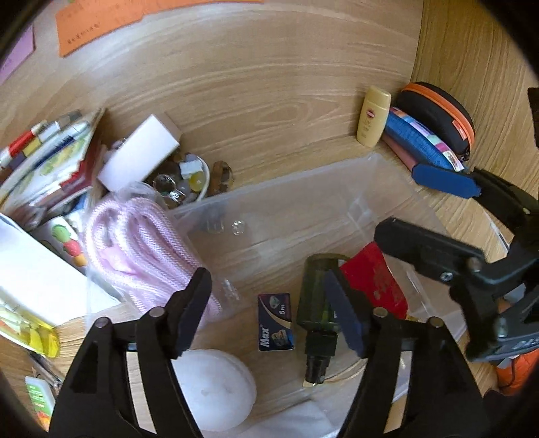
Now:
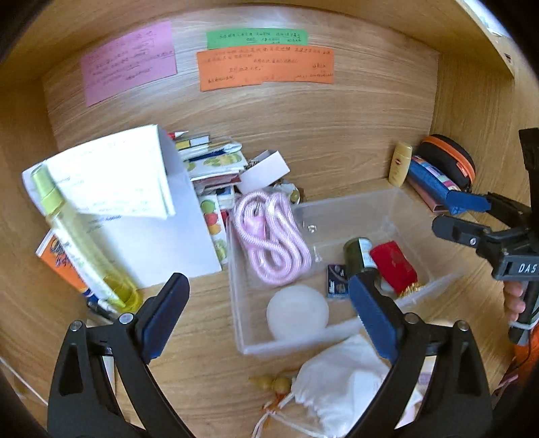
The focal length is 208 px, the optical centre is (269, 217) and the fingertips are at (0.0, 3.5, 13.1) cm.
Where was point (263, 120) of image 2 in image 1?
[150, 70]
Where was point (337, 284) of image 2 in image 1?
[273, 333]
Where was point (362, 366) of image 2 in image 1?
out of view
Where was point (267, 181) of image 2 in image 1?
[145, 169]
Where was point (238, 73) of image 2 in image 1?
[106, 16]
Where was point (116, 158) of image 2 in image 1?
out of view
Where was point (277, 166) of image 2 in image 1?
[158, 142]
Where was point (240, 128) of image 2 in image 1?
[117, 91]
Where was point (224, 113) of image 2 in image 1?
[94, 76]
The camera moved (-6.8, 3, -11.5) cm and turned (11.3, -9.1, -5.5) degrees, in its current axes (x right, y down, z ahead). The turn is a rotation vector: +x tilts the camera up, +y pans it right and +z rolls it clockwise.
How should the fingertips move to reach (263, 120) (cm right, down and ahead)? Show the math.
Match in image 1: (150, 70)
Lens distortion: too large to triangulate
Estimated depth ~ 29.1 cm
Right of the camera ~ -1.0 cm
Down from the camera ~ -14.9 cm
Offset = (right, down, depth) - fingertips = (-1.0, -14.9, 29.1) - (0.0, 3.5, 13.1) = (-1.0, -18.4, 16.0) cm
Between the fingers? no
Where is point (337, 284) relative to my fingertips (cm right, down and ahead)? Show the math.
Match in image 1: (273, 333)
Lens distortion: significant, but it mostly cancels in the depth
Without the rotation = (273, 333) rotated by (-11.3, 9.1, 5.5) degrees = (294, 398)
Shift in y = 398 - 284 = 114 px
Pixels from centre = 398 - 217 = 181 px
Depth = (focal length * move down - pixels from centre * move ahead) / shift = (208 * 3 - 181 * (-11.5)) / 114 = (624 - (-2081.5)) / 114 = 2705.5 / 114 = 23.7 cm
Right of the camera ~ 8.3 cm
Down from the camera ~ 8.3 cm
Offset = (right, down, depth) - fingertips = (8.3, 8.3, 23.7) - (0.0, 3.5, 13.1) = (8.3, 4.8, 10.6) cm
Between the fingers? no
